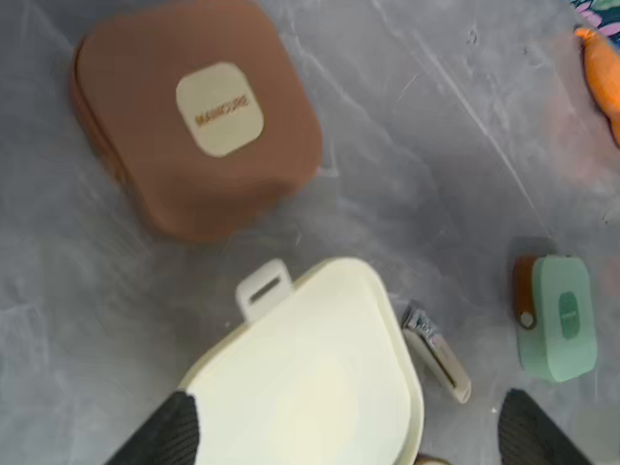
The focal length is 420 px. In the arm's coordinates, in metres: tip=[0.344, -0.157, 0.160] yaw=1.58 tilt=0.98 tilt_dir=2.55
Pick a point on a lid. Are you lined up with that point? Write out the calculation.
Lid: pixel (307, 394)
Where the gripper would land if lowered vertically: (224, 374)
Error right in the picture ~ 0.040 m
Error up in the picture ~ -0.011 m
Picture right, in the arm's axes = (cos(yaw), sin(yaw)) = (cos(1.58), sin(1.58)) = (-0.009, 1.000)
Picture up, in the arm's axes = (-sin(yaw), cos(yaw)) = (-1.000, -0.009)
Move = error right * picture right + error up * picture up = 0.040 * (-0.009, 1.000) + (-0.011) * (-1.000, -0.009) = (0.011, 0.040) m
Target = tip + move = (0.344, -0.157) + (0.011, 0.040) = (0.355, -0.117) m
Length of the move = sqrt(0.011**2 + 0.040**2) = 0.041 m
Lined up (within 0.02 m)? 0.041 >= 0.02, so no
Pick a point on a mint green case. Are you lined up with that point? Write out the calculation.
Mint green case: pixel (559, 347)
Where the gripper would land if lowered vertically: (224, 374)
Error right in the picture ~ 0.344 m
Error up in the picture ~ -0.014 m (as if seen from straight overhead; perspective puts the point's pixel above the landing spot)
Picture right, in the arm's axes = (cos(yaw), sin(yaw)) = (cos(1.58), sin(1.58)) = (-0.009, 1.000)
Picture up, in the arm's axes = (-sin(yaw), cos(yaw)) = (-1.000, -0.009)
Move = error right * picture right + error up * picture up = 0.344 * (-0.009, 1.000) + (-0.014) * (-1.000, -0.009) = (0.011, 0.344) m
Target = tip + move = (0.344, -0.157) + (0.011, 0.344) = (0.355, 0.187) m
Length of the move = sqrt(0.011**2 + 0.344**2) = 0.344 m
Lined up (within 0.02 m)? 0.344 >= 0.02, so no
